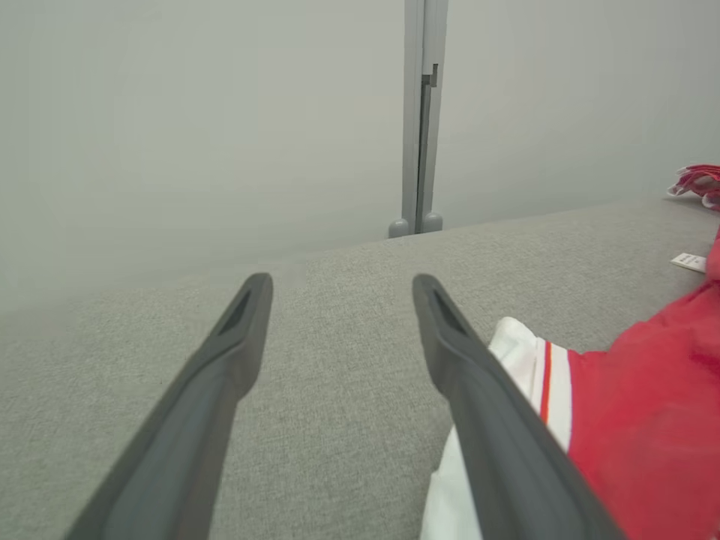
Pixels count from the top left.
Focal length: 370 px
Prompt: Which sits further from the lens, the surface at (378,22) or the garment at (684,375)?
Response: surface at (378,22)

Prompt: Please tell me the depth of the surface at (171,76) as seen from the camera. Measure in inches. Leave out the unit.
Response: 19.5

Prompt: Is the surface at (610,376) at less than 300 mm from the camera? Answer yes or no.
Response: Yes

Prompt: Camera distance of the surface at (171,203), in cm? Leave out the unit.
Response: 58.6

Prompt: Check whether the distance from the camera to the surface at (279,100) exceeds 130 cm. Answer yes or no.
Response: No

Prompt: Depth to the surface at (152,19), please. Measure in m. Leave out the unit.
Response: 0.455

